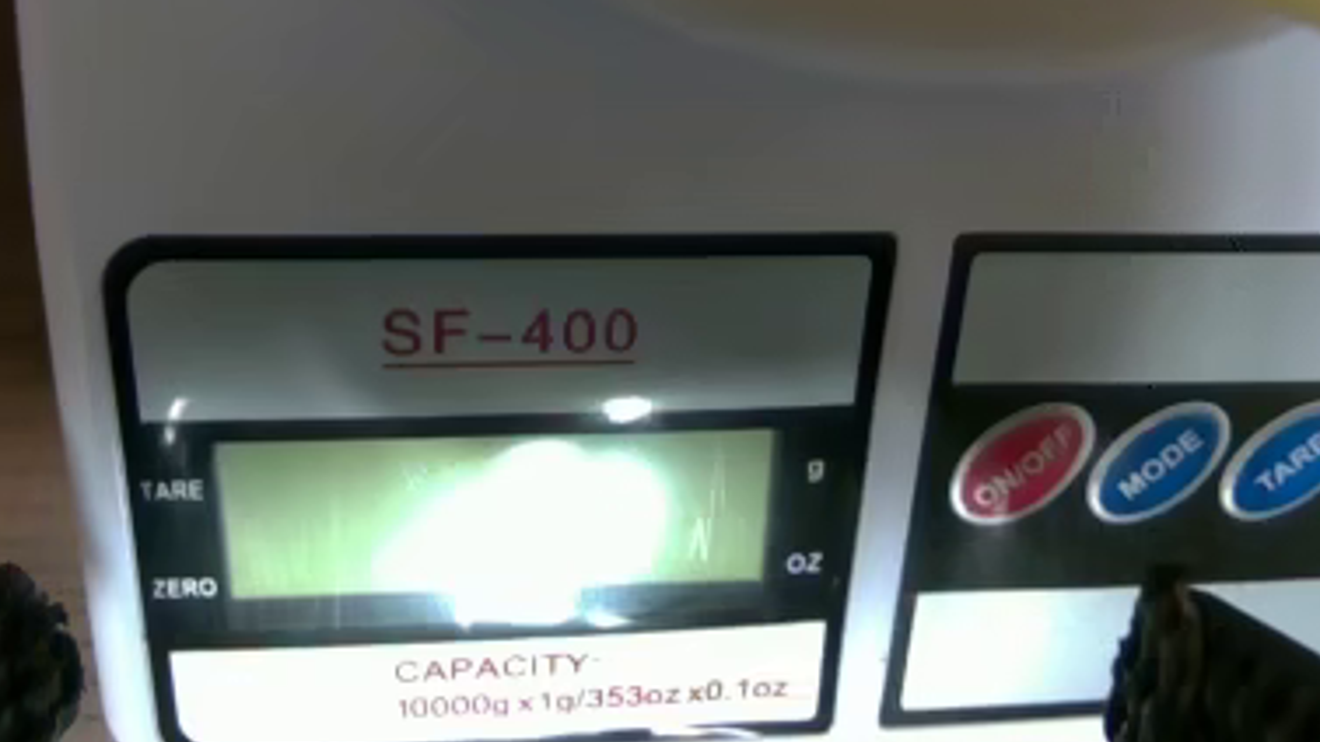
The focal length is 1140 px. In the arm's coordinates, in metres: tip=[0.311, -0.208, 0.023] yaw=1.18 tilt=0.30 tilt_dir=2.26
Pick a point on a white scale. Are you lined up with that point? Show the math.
White scale: pixel (677, 379)
Going straight down, the gripper lands at: (573, 575)
Error right in the image: about 0.009 m
Error up in the image: about 0.020 m
Image right, in the arm's axes = (cos(yaw), sin(yaw)) = (cos(1.18), sin(1.18)) = (0.381, 0.925)
Image up, in the arm's axes = (-sin(yaw), cos(yaw)) = (-0.925, 0.381)
Move = error right * image right + error up * image up = 0.009 * (0.381, 0.925) + 0.020 * (-0.925, 0.381) = (-0.015, 0.016) m
Goal = tip + move = (0.311, -0.208) + (-0.015, 0.016) = (0.296, -0.192) m
Distance to move = sqrt((-0.015)^2 + 0.016^2) = 0.022 m
Lined up (within 0.02 m)? 0.022 >= 0.02, so no
